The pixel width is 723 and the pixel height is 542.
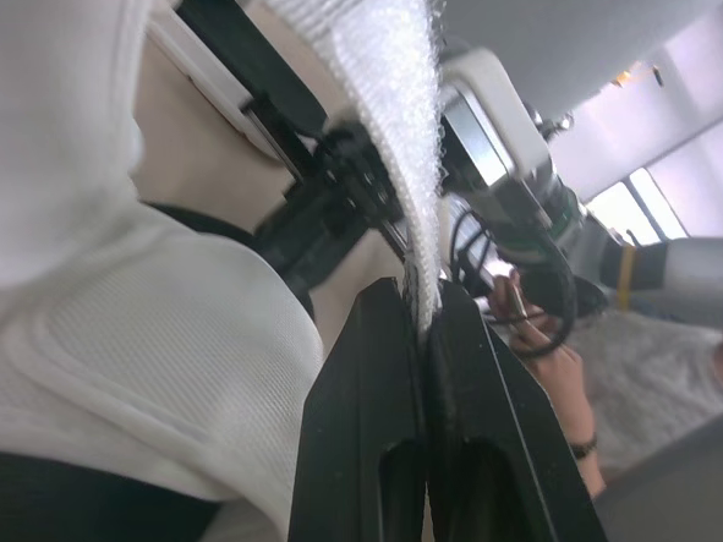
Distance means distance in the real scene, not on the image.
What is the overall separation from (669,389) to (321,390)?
3.098ft

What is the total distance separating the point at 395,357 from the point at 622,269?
334mm

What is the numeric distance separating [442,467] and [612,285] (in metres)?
0.337

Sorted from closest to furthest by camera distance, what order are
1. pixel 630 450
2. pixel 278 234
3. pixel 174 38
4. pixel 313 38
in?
pixel 313 38 → pixel 278 234 → pixel 174 38 → pixel 630 450

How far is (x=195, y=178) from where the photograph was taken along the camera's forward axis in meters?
0.256

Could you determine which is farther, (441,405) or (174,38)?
(174,38)

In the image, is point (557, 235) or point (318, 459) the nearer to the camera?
point (318, 459)

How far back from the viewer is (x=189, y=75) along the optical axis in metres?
0.282

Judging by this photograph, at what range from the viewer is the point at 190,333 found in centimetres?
11.5

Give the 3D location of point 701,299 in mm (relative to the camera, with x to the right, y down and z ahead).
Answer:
(225, 19, 315)

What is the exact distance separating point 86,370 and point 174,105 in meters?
0.212

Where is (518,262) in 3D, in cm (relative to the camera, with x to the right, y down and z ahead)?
(11.6, -0.7, 35.6)

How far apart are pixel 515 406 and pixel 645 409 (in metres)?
0.918

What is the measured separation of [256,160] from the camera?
31.1 centimetres

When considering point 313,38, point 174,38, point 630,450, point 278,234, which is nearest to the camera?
point 313,38

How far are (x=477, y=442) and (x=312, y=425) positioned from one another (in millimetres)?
21

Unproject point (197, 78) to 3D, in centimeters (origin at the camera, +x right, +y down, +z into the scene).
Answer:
(-9.3, -10.9, 27.5)

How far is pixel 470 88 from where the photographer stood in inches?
6.44

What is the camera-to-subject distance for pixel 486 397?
61 mm

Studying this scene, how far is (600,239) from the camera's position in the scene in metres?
0.348

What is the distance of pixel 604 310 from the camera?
1.209 feet

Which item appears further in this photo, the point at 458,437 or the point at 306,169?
the point at 306,169

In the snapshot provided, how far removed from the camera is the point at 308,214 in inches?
7.90
